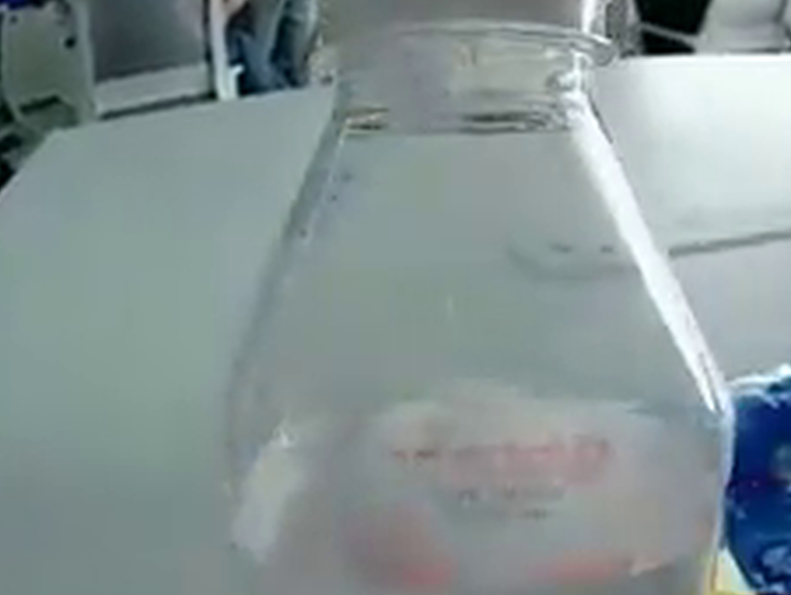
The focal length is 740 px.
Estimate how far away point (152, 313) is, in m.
0.428
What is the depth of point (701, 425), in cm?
7.2
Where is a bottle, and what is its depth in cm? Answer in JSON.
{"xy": [477, 425], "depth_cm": 6.4}
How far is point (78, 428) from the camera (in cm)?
32.9
